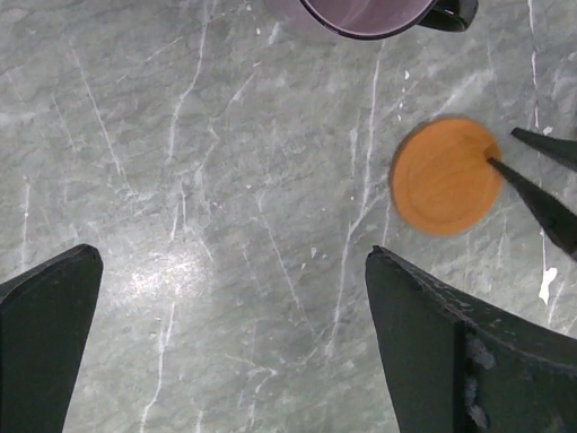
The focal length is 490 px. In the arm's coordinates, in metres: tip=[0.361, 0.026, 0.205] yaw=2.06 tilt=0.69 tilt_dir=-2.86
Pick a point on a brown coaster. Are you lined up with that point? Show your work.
Brown coaster: at (445, 181)
Spot straight below the gripper: (195, 161)
Gap right in the picture ≈ 0.187 m
Gap up in the picture ≈ -0.018 m
Picture right, in the arm's axes = (cos(yaw), sin(yaw)) = (cos(2.06), sin(2.06)) = (-0.470, 0.883)
Picture up, in the arm's axes = (-sin(yaw), cos(yaw)) = (-0.883, -0.470)
Move = gap right × picture right + gap up × picture up = 0.187 × (-0.470, 0.883) + (-0.018) × (-0.883, -0.470) = (-0.072, 0.174) m
Target = tip + move = (0.361, 0.026) + (-0.072, 0.174) = (0.289, 0.200) m
Distance to move = √((-0.072)² + 0.174²) = 0.188 m
Lined up (within 0.02 m)? 0.188 ≥ 0.02, so no
